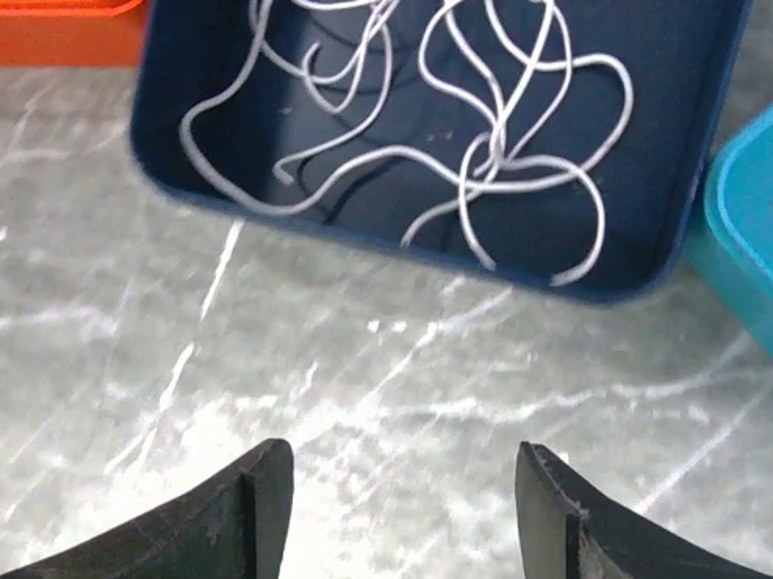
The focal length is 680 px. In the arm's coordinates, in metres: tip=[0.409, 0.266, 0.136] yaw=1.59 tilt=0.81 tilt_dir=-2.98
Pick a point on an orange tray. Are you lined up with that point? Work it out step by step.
Orange tray: at (10, 39)
Where the gripper would land if it went straight down: (463, 398)
Offset right in the picture: about -0.173 m
Offset up in the picture: about 0.139 m
Picture right, in the arm's axes = (cos(yaw), sin(yaw)) = (cos(1.59), sin(1.59)) = (-0.019, 1.000)
Picture up, in the arm's axes = (-sin(yaw), cos(yaw)) = (-1.000, -0.019)
Move = offset right * picture right + offset up * picture up = -0.173 * (-0.019, 1.000) + 0.139 * (-1.000, -0.019) = (-0.136, -0.176) m
New position = tip + move = (0.409, 0.266) + (-0.136, -0.176) = (0.273, 0.090) m
Distance to move = sqrt((-0.136)^2 + (-0.176)^2) = 0.222 m
Lined up (within 0.02 m)? 0.222 >= 0.02, so no
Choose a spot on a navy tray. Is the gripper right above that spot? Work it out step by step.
Navy tray: at (673, 38)
Where the gripper would land if it went straight down: (463, 398)
Offset right in the picture: about 0.077 m
Offset up in the picture: about 0.135 m
Picture right, in the arm's axes = (cos(yaw), sin(yaw)) = (cos(1.59), sin(1.59)) = (-0.019, 1.000)
Picture up, in the arm's axes = (-sin(yaw), cos(yaw)) = (-1.000, -0.019)
Move = offset right * picture right + offset up * picture up = 0.077 * (-0.019, 1.000) + 0.135 * (-1.000, -0.019) = (-0.136, 0.074) m
New position = tip + move = (0.409, 0.266) + (-0.136, 0.074) = (0.273, 0.340) m
Distance to move = sqrt((-0.136)^2 + 0.074^2) = 0.155 m
Lined up (within 0.02 m)? 0.155 >= 0.02, so no
